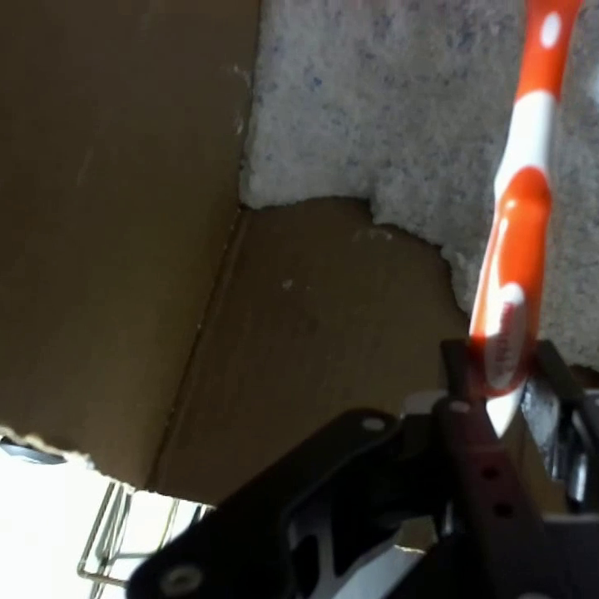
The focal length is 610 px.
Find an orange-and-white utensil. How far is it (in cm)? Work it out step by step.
Location: (504, 325)
Edge pixels: (494, 211), (548, 219)
Size in the image = √((548 − 494)² + (219 − 211)²) = 55 px
Real size ≈ 1.3 cm
Depth = focal length × real size ÷ size in the image = 610 × 1.3 ÷ 55 = 14.4 cm
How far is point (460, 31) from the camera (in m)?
0.20
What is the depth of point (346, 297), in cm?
23.2
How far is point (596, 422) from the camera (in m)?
0.12
